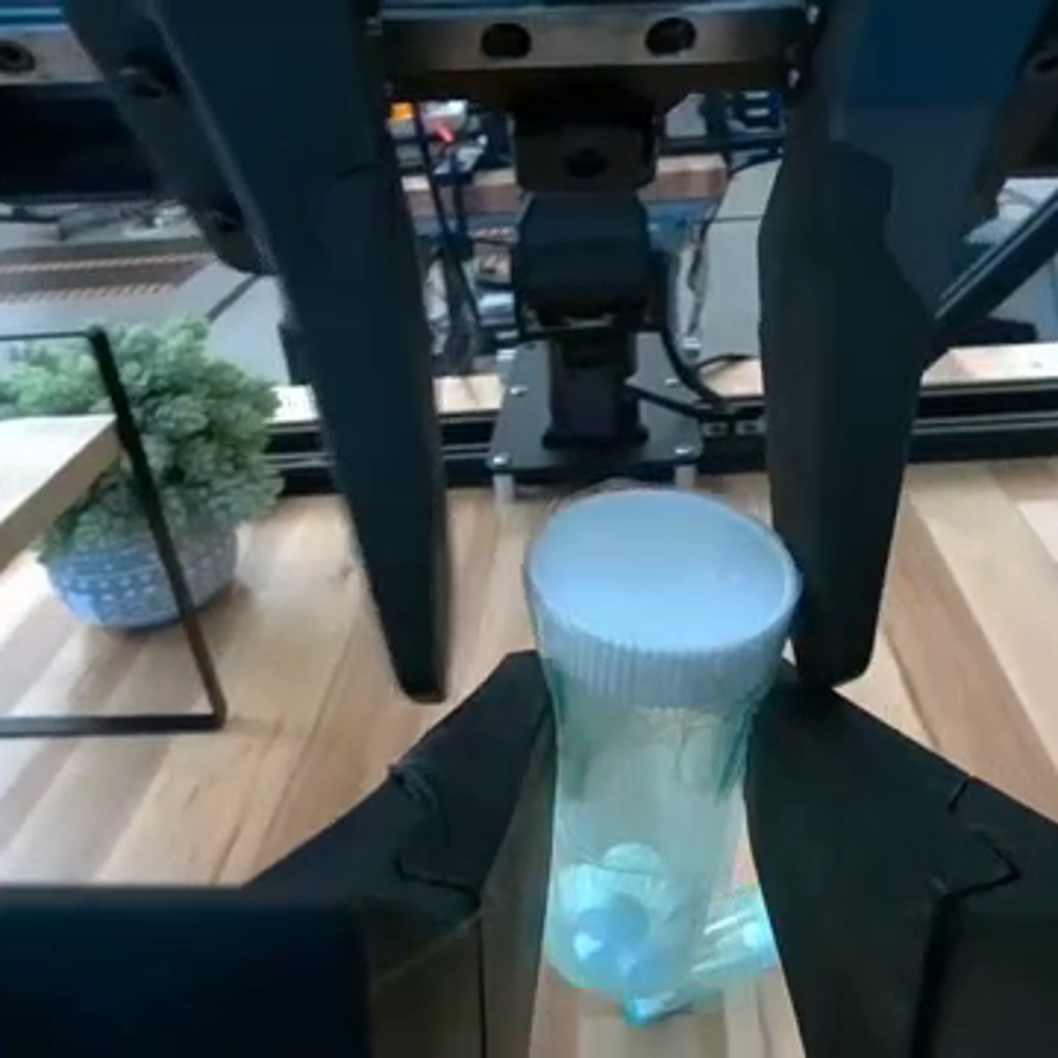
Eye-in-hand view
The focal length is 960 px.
Q: Distance of the white cap at pixel (659, 571) from the lens? (Unit: m)
A: about 0.09 m
Q: Tell me if the white cap at pixel (659, 571) would slide into a 0.039 m opening without touching the sides.
A: yes
